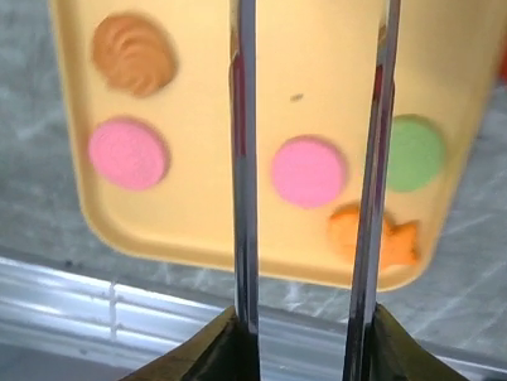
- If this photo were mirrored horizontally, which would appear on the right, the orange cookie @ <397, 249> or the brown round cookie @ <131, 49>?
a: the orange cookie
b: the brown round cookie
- b
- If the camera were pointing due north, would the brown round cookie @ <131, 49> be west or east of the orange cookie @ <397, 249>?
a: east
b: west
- b
